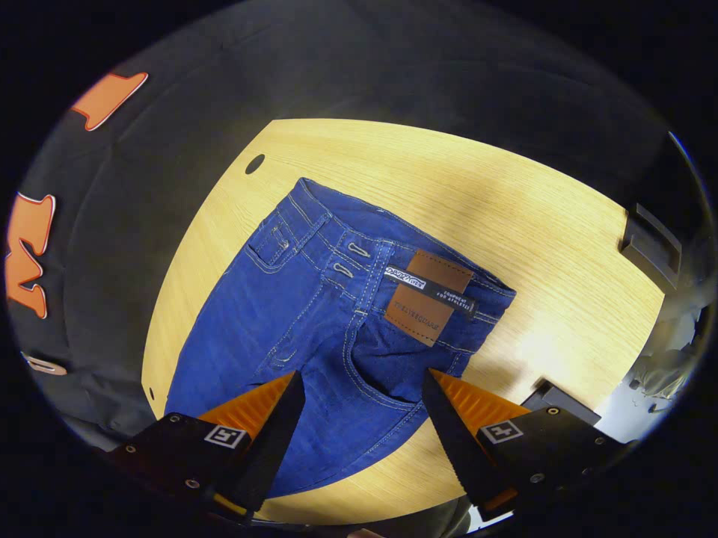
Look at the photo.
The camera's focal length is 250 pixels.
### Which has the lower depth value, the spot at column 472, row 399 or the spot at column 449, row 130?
The spot at column 472, row 399 sits closer.

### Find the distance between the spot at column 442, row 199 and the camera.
Maybe 213 mm.

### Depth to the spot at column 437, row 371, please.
Somewhere near 129 mm.

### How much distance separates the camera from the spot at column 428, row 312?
Roughly 140 mm from the viewpoint.

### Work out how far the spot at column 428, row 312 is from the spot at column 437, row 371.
Best guess: 43 mm.

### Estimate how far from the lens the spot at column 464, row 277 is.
134 mm from the camera.

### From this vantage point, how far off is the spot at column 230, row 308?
Looks like 280 mm.

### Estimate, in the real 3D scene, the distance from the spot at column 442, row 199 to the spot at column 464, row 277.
Somewhere around 115 mm.

